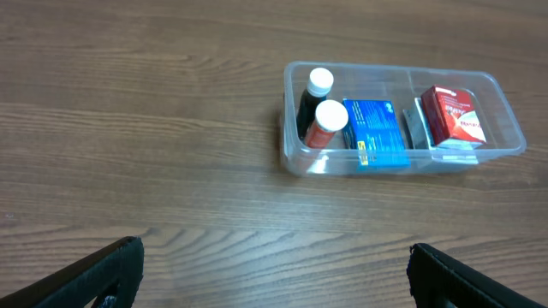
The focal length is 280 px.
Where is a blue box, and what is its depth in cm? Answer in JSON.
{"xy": [372, 133], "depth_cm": 40.2}
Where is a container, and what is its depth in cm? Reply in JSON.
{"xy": [395, 84], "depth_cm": 40.7}
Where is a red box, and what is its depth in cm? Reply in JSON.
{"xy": [449, 111], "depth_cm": 38.8}
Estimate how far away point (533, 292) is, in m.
0.383
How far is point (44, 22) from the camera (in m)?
0.437
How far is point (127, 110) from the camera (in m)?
0.397
